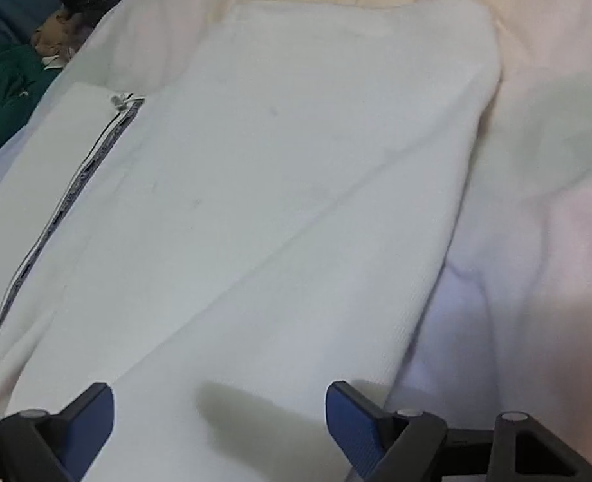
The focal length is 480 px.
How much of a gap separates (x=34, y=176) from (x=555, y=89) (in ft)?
1.61

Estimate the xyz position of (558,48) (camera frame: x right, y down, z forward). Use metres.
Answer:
(0.166, -0.119, 0.246)

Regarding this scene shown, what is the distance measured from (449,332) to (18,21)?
5.727 feet

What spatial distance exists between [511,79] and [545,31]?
0.05m

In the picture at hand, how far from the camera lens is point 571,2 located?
0.26 meters

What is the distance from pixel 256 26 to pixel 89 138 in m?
0.24

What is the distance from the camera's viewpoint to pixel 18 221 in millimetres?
448

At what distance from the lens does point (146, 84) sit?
17.87 inches

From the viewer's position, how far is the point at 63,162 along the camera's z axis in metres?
0.46

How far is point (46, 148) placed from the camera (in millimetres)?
479

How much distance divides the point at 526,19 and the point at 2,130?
4.004 feet

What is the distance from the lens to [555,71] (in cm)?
24.0

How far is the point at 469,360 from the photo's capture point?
0.562 ft

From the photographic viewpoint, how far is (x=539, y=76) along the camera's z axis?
24.4cm

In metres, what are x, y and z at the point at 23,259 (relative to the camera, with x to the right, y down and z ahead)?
(-0.264, 0.014, 0.414)

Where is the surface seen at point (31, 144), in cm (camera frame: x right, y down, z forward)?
(-30.7, -12.1, 49.7)

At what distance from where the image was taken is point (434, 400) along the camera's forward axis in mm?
173
